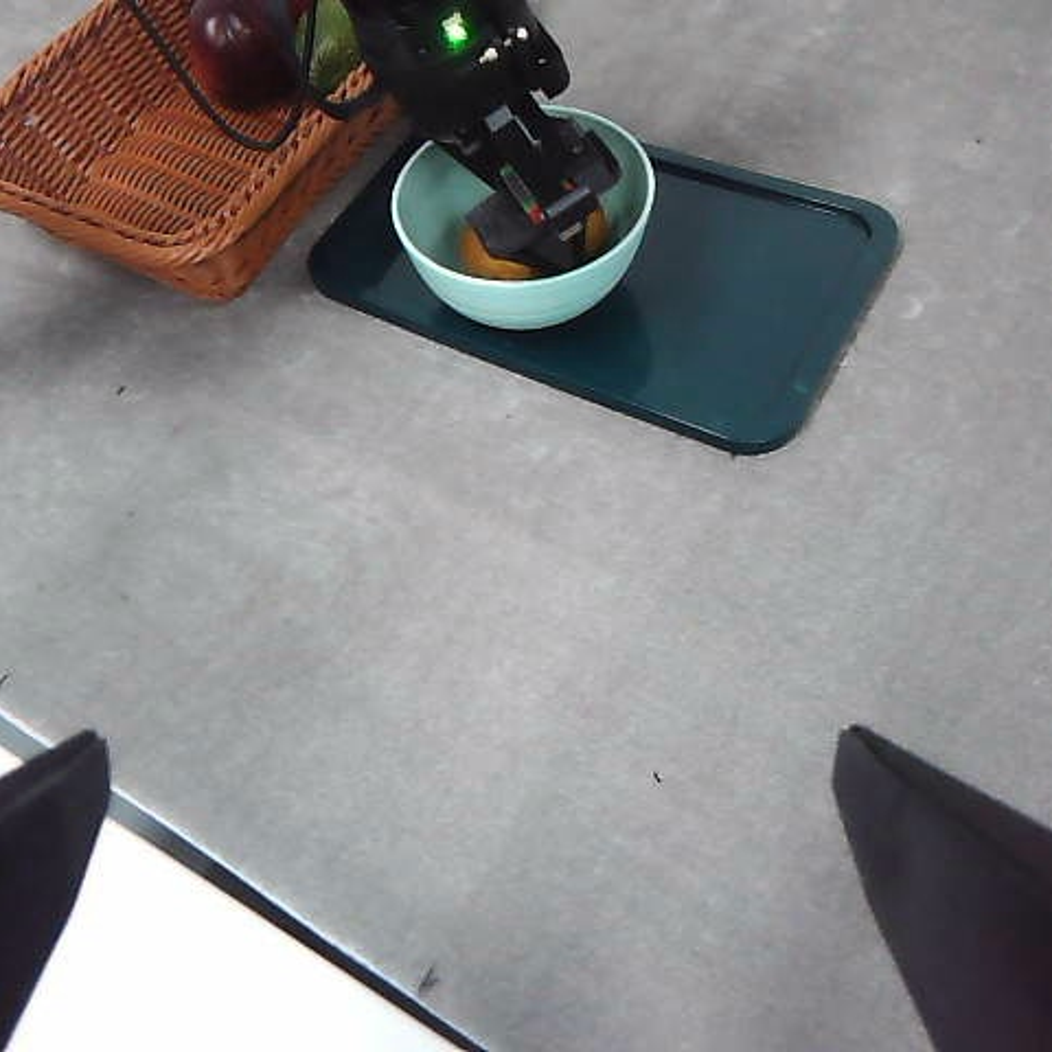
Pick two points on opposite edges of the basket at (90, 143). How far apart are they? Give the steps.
Real size ~ 17.9 cm
Edge pixels: (0, 89), (312, 205)
Size in the image = sqrt((312 - 0)**2 + (205 - 89)**2) = 333 px
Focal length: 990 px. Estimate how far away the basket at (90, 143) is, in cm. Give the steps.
Depth = focal length * real size / size in the image = 990 * 17.9 / 333 = 53.2 cm
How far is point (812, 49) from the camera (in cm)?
57.1
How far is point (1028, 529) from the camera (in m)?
0.40
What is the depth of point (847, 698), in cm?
37.2
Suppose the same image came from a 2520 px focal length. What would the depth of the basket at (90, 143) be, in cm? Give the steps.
Depth = focal length * real size / size in the image = 2520 * 17.9 / 333 = 135.5 cm
